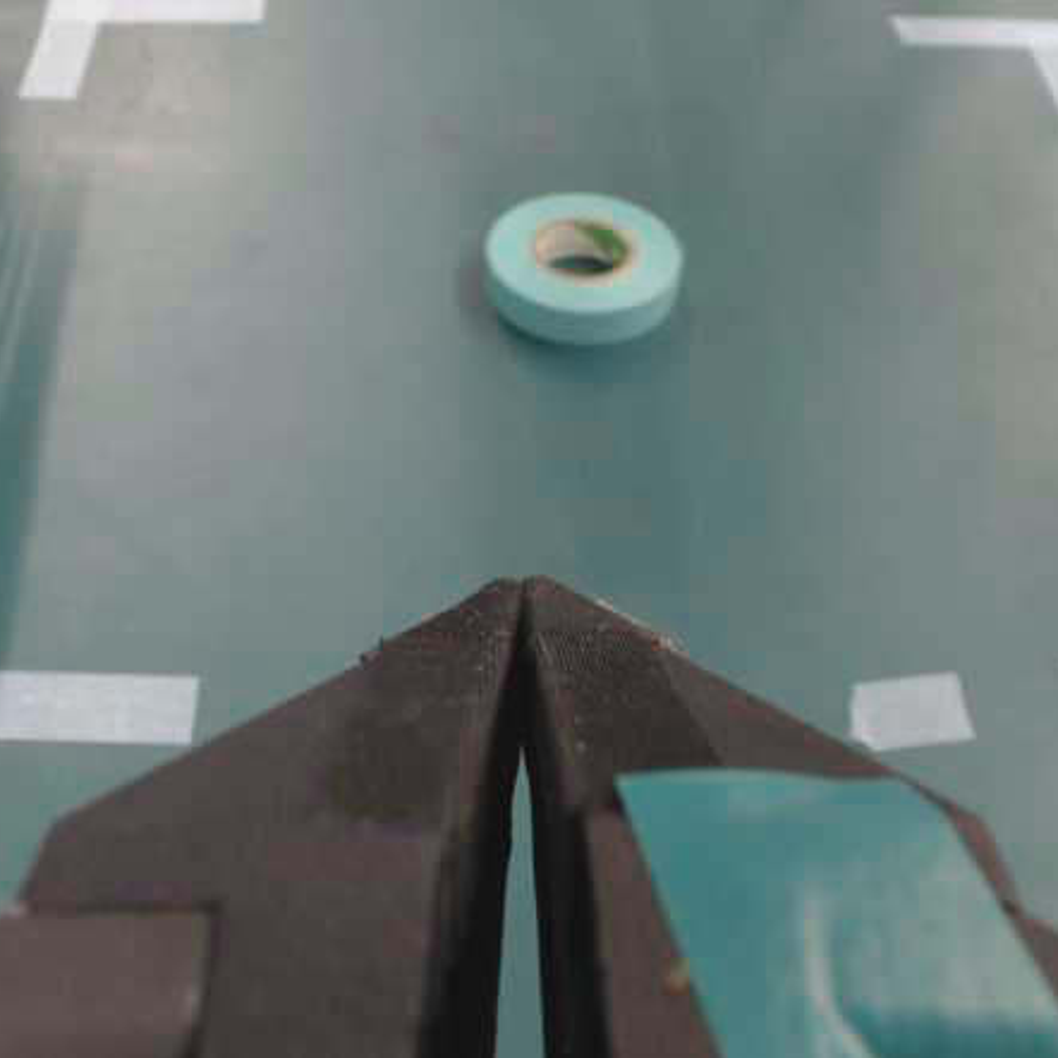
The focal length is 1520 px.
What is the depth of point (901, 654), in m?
0.339
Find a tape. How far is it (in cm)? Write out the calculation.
Position in the image: (585, 269)
Edges: (487, 269), (680, 269)
Span in pixels = 680 - 487 = 193 px
Real span ≈ 5.2 cm
Distance from the camera = focal length * real span / span in pixels = 1520 * 5.2 / 193 = 41.0 cm
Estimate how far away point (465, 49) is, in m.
0.497
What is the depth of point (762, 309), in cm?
41.6
